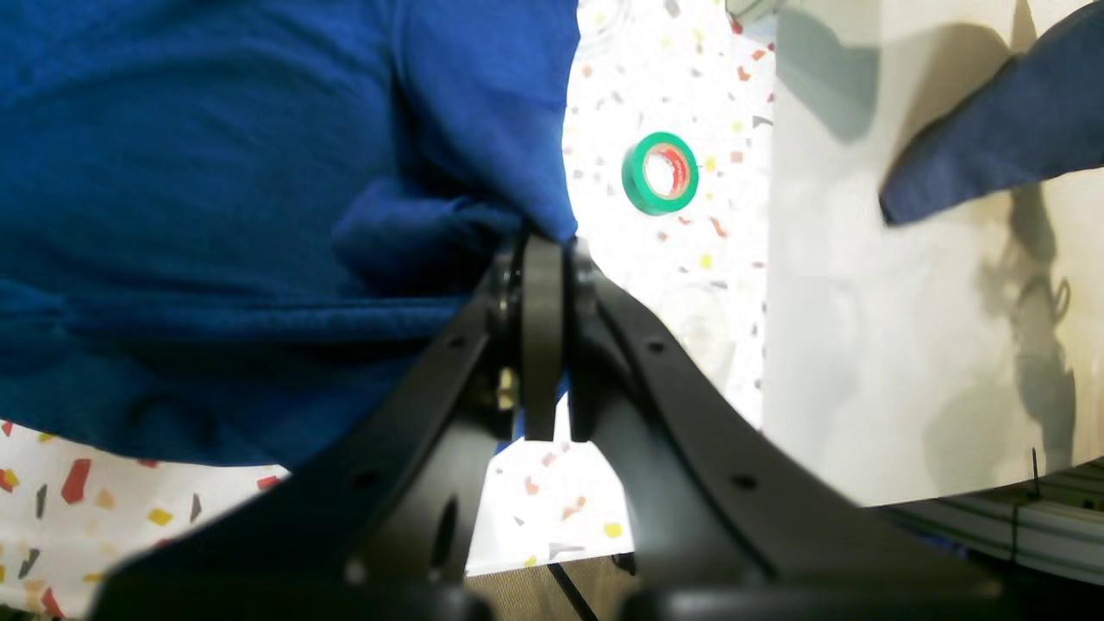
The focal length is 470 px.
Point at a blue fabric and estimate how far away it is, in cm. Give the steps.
Pixel: (1021, 134)
Edge pixels: (978, 91), (1048, 178)
Size in the image = √((1048 − 978)² + (178 − 91)²) = 112 px
True size ≈ 9.3 cm
Depth = focal length × true size ÷ size in the image = 470 × 9.3 ÷ 112 = 39.0 cm
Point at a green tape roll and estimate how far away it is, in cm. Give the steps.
Pixel: (661, 201)
Edge pixels: (660, 132), (660, 214)
Size in the image = 214 − 132 = 82 px
True size ≈ 5.5 cm
Depth = focal length × true size ÷ size in the image = 470 × 5.5 ÷ 82 = 31.5 cm
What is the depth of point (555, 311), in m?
0.094
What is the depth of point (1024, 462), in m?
0.511
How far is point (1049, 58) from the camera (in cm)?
35.3
